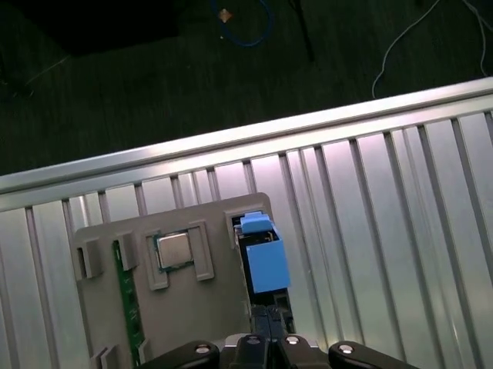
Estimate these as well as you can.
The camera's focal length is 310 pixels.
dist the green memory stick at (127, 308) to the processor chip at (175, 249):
7 cm
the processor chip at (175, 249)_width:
3 cm
